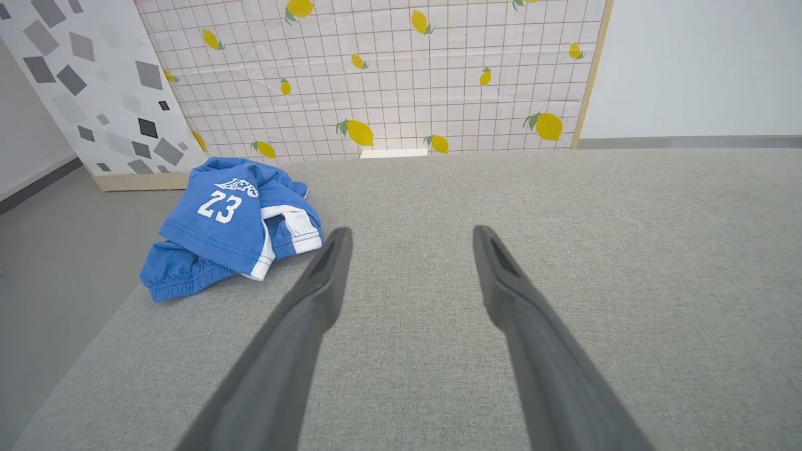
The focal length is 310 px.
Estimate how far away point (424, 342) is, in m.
0.231
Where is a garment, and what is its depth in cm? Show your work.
Position in the image: (240, 224)
Opposite edges: (160, 234), (309, 204)
Apparent size = sqrt((309 - 160)^2 + (234 - 204)^2) = 152 px
Actual size ≈ 15.6 cm
Depth = focal length * actual size / apparent size = 310 * 15.6 / 152 = 31.8 cm
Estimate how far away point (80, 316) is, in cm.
75.2
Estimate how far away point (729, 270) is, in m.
0.253
